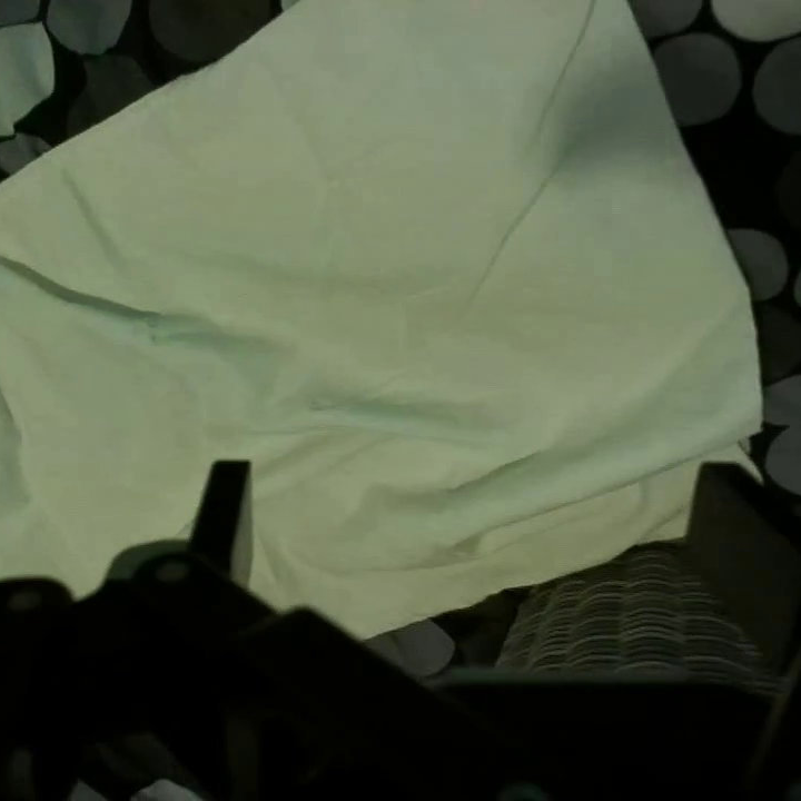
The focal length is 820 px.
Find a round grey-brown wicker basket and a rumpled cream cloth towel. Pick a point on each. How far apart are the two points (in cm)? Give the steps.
Round grey-brown wicker basket: pixel (620, 611), depth ~ 44.1 cm
Rumpled cream cloth towel: pixel (376, 245), depth ~ 43.5 cm
Offset in the image plane ~ 23.7 cm
Depth offset = 44.1 - 43.5 = 0.6 cm
Distance = sqrt(offset in the image plane**2 + depth offset**2) = sqrt(23.7**2 + 0.6**2) = 23.7 cm
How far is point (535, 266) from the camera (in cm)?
40.2
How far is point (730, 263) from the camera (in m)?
0.37
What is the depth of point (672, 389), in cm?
40.5
